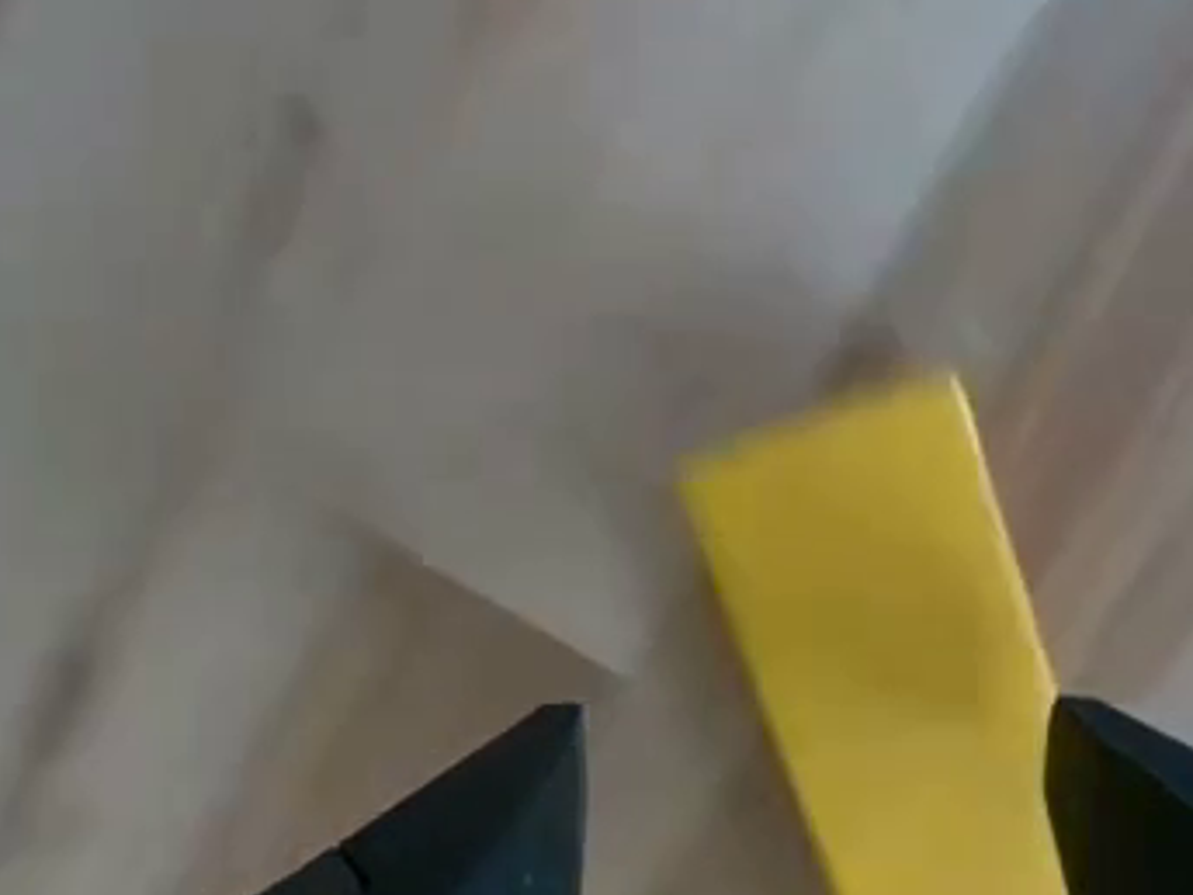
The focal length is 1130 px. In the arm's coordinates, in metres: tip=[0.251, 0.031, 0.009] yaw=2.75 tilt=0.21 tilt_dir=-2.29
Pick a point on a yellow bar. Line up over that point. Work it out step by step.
Yellow bar: at (903, 737)
Where the gripper would land: (819, 725)
Error right in the picture ≈ 0.009 m
Error up in the picture ≈ -0.002 m
Picture right, in the arm's axes = (cos(yaw), sin(yaw)) = (cos(2.75), sin(2.75)) = (-0.924, 0.382)
Picture up, in the arm's axes = (-sin(yaw), cos(yaw)) = (-0.382, -0.924)
Move = error right × picture right + error up × picture up = 0.009 × (-0.924, 0.382) + (-0.002) × (-0.382, -0.924) = (-0.008, 0.005) m
Goal = tip + move = (0.251, 0.031) + (-0.008, 0.005) = (0.243, 0.036) m
Length of the move = √((-0.008)² + 0.005²) = 0.009 m
Lined up before the move (within 0.02 m)? 0.009 < 0.02, so yes
